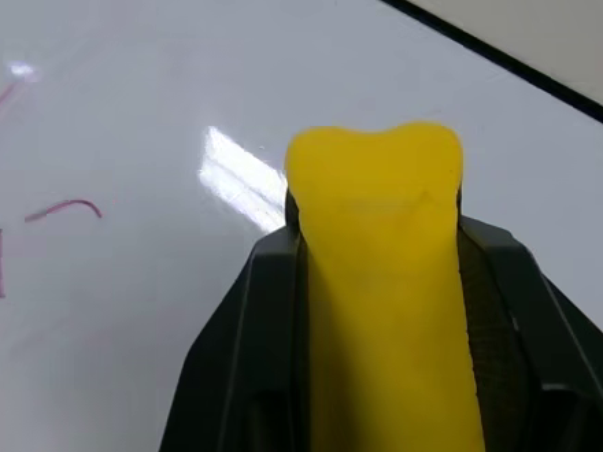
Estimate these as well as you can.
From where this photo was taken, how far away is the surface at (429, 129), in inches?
That's 4.0 in.
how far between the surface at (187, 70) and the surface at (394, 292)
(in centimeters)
Looks like 12.3 cm.
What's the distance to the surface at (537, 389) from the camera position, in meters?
Maybe 0.061 m.
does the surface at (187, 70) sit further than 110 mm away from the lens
Yes
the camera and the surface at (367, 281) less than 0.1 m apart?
Yes
